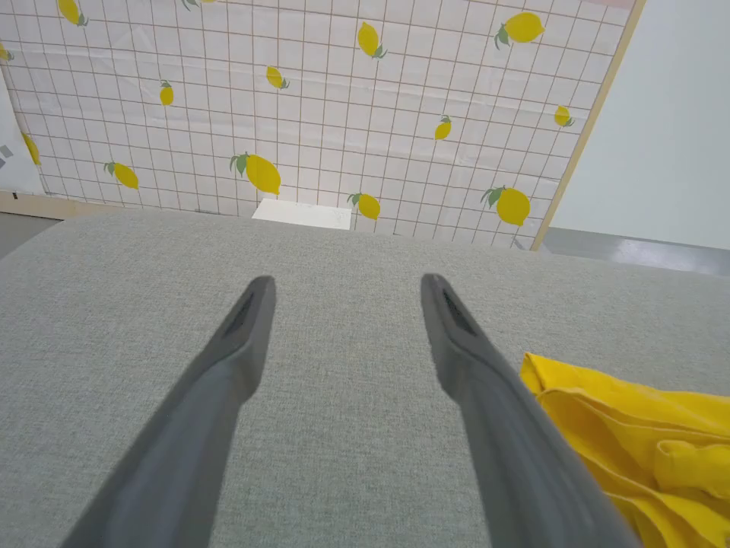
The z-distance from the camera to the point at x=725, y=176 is 103.2 cm.
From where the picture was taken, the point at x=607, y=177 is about 103.3 cm away.
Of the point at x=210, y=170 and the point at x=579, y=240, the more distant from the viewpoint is the point at x=579, y=240.
